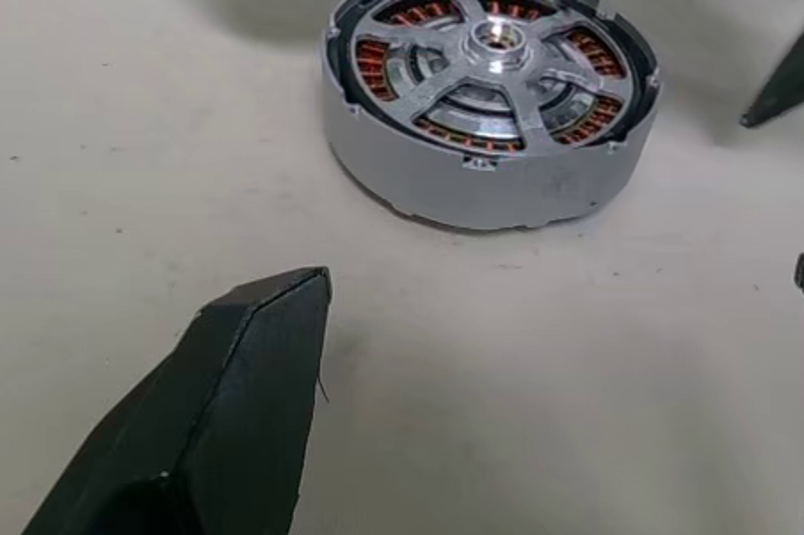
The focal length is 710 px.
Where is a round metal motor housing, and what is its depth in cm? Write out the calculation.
Pixel: (491, 105)
Edges: (324, 100), (657, 100)
Apparent size = 657 - 324 = 333 px
Real size: about 8.2 cm
Depth = focal length * real size / apparent size = 710 * 8.2 / 333 = 17.5 cm
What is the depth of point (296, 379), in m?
0.087
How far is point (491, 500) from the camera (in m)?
0.125
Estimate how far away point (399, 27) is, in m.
0.181
